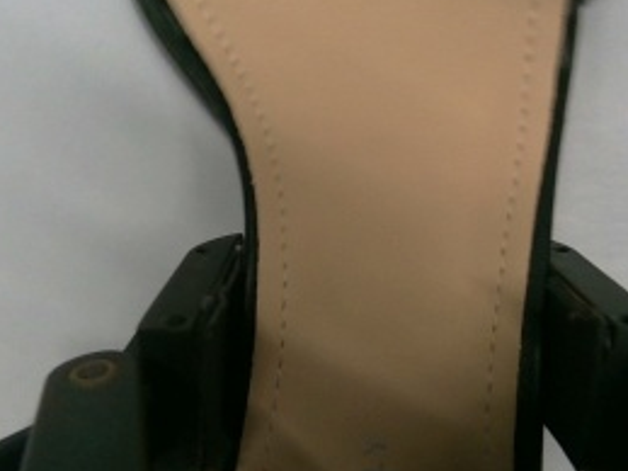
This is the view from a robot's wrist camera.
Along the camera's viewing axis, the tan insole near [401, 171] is 0.077 m out.
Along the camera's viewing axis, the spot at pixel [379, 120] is 0.077 m out.
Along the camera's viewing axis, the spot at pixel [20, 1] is 0.114 m out.
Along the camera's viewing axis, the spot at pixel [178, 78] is 0.114 m out.
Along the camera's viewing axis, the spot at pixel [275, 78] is 0.078 m out.
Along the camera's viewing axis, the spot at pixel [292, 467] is 0.078 m out.
